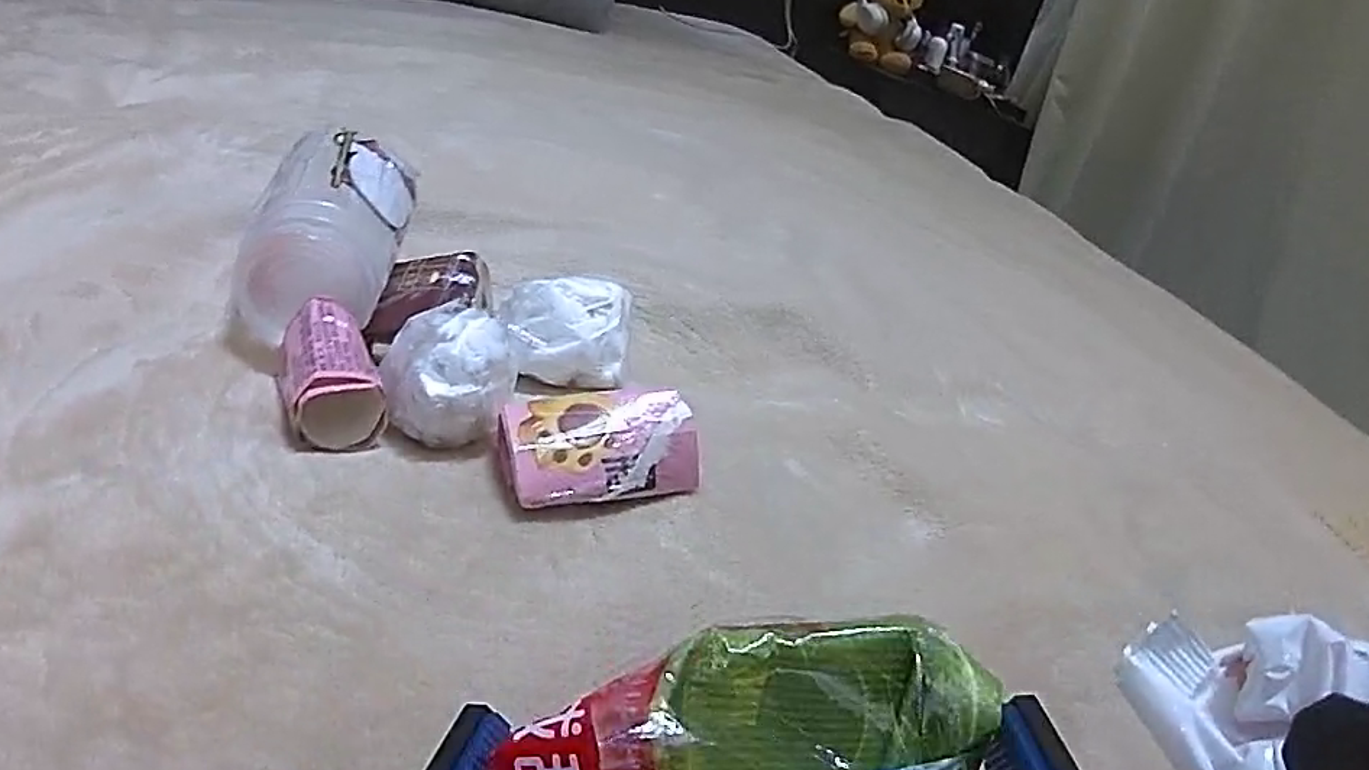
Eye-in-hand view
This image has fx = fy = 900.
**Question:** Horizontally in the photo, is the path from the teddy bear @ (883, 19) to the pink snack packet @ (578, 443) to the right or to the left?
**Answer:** Left

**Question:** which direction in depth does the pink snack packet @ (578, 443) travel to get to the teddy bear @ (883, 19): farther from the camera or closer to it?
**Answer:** Farther

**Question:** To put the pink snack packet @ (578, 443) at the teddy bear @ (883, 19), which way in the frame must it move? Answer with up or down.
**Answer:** Up

